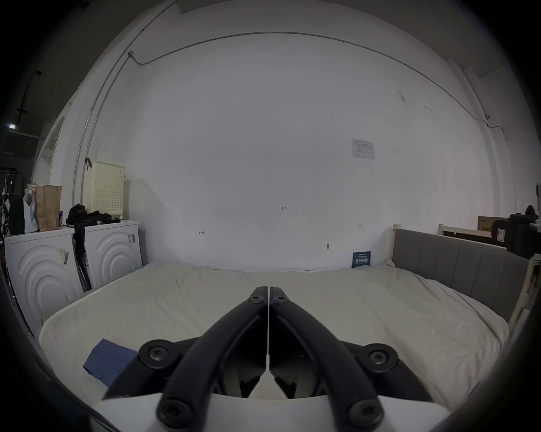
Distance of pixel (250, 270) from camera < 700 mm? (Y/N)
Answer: N.
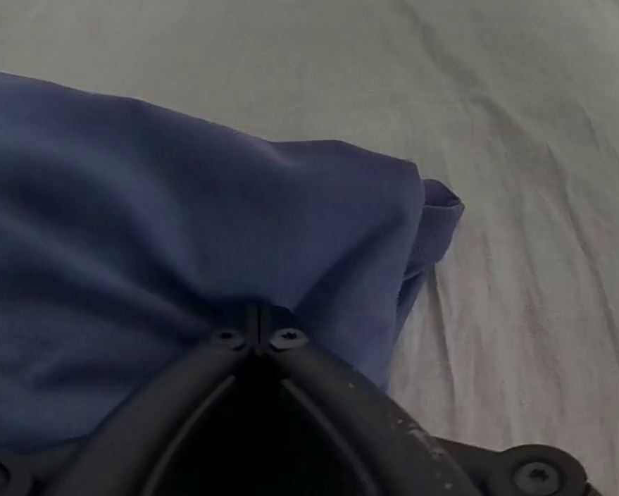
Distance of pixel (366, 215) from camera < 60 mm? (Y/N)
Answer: N.
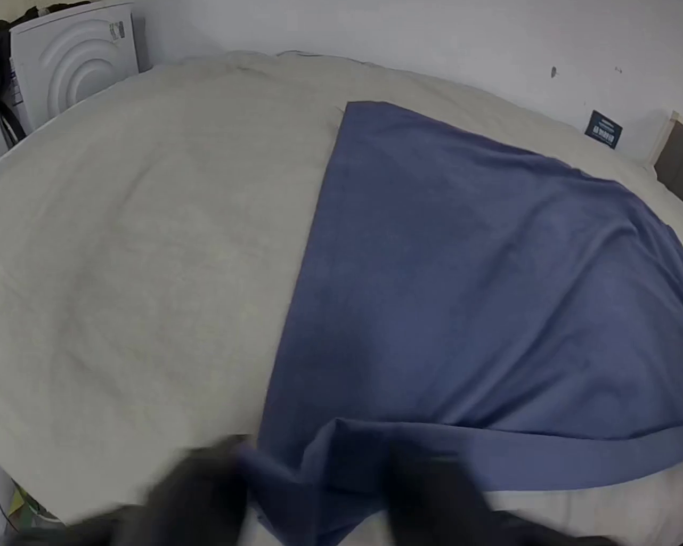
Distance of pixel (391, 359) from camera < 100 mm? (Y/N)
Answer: N.
